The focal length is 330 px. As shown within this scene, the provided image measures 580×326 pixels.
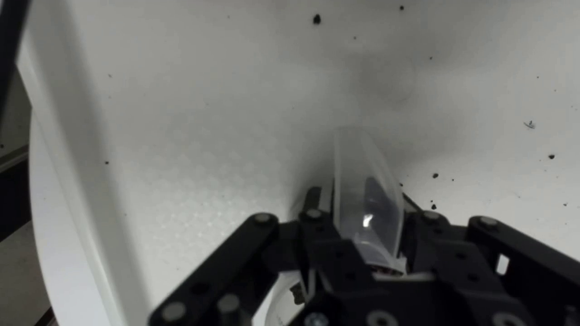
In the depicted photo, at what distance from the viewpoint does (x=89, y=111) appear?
0.20 meters

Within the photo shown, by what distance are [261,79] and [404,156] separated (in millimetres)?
104

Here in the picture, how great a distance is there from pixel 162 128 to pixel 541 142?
24.0 cm

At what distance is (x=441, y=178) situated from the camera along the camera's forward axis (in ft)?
0.73

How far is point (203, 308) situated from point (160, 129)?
0.15 m

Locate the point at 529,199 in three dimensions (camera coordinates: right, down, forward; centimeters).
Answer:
(16.3, 2.5, 22.6)

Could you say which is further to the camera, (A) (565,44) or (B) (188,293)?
(A) (565,44)

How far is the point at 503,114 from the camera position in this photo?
0.21 m

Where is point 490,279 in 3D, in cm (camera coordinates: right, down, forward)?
(5.4, 3.1, 8.9)

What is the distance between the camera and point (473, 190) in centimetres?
22.4

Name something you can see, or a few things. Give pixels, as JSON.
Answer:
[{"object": "clear handle", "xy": [351, 170]}]

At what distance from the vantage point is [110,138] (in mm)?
212

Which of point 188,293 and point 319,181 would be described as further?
point 319,181

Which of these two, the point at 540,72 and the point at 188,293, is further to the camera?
the point at 540,72

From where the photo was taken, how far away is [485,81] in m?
0.20

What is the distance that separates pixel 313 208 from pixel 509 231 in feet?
0.23

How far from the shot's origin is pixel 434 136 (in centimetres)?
21.1

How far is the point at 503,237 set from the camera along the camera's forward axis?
11.3 centimetres
